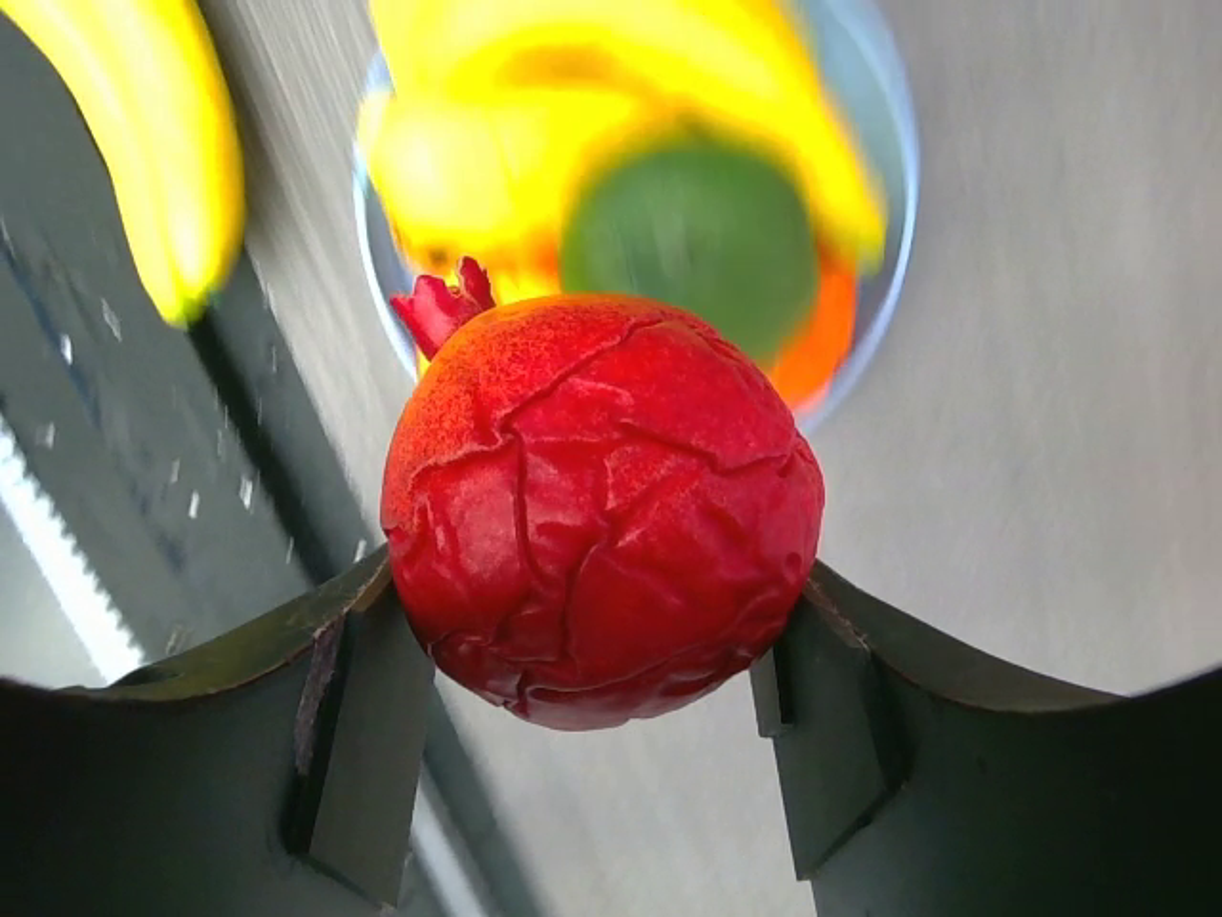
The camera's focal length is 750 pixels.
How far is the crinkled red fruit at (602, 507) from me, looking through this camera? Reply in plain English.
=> I'd say 3.6 in.
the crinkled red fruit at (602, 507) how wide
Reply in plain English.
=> 2.5 in
